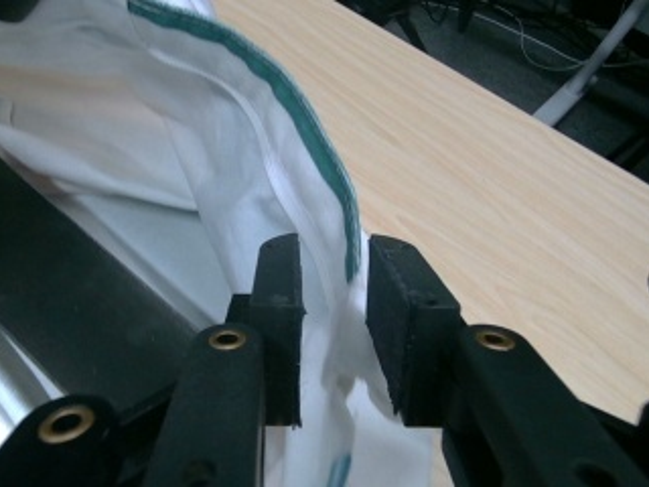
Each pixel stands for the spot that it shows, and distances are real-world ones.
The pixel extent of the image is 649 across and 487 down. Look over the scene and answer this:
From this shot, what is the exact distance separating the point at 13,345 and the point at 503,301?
0.869 feet

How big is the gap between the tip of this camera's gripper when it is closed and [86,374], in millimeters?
105

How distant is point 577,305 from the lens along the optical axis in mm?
279

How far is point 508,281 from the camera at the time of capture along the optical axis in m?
0.279

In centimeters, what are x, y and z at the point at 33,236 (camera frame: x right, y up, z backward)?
(-12.3, 0.3, -17.8)

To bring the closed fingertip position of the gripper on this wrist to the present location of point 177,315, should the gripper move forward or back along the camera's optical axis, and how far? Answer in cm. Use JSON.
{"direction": "forward", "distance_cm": 5.8}

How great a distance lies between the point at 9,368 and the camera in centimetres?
19.0

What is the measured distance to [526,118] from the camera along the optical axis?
37.1cm

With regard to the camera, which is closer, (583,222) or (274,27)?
(583,222)

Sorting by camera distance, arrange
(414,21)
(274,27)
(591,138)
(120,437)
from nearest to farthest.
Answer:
(120,437) → (274,27) → (591,138) → (414,21)

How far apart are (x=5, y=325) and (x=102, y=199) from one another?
11.6 cm

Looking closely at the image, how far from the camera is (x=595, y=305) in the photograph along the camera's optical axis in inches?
11.06

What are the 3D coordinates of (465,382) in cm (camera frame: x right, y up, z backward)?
(2.1, -2.1, -6.8)

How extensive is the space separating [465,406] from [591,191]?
32.3 centimetres

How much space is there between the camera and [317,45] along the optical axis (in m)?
0.379

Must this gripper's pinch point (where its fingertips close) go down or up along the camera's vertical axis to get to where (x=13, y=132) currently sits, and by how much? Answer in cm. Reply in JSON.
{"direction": "up", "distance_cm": 6.7}

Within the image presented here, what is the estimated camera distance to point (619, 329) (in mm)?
274

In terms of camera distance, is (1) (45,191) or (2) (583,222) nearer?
(1) (45,191)

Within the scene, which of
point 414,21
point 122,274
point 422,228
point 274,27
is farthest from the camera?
point 414,21

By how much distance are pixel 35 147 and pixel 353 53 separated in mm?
261

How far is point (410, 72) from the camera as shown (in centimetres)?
38.0

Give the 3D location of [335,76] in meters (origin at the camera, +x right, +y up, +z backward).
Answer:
(0.009, 0.137, -0.360)

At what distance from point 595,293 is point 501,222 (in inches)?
2.76

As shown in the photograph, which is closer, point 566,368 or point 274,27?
point 566,368

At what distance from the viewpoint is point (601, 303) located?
0.927 feet

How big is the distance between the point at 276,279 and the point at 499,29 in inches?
74.94

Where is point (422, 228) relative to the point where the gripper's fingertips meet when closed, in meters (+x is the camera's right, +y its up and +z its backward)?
(0.062, 0.016, -0.177)
